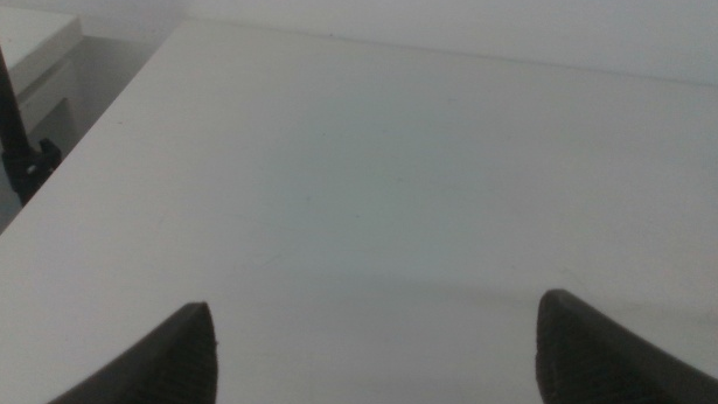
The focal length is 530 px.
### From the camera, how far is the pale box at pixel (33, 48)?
About 50.1 centimetres

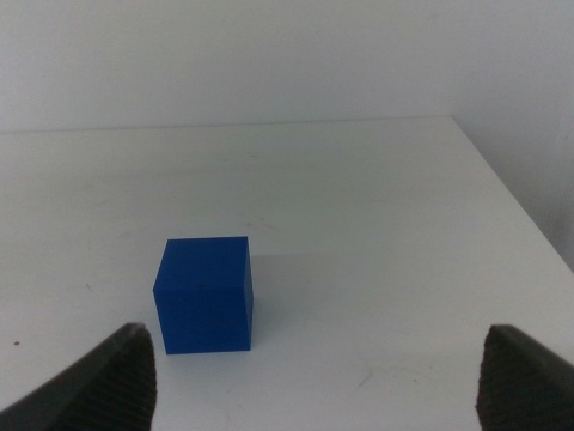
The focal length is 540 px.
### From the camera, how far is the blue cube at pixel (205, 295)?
About 29.7 centimetres

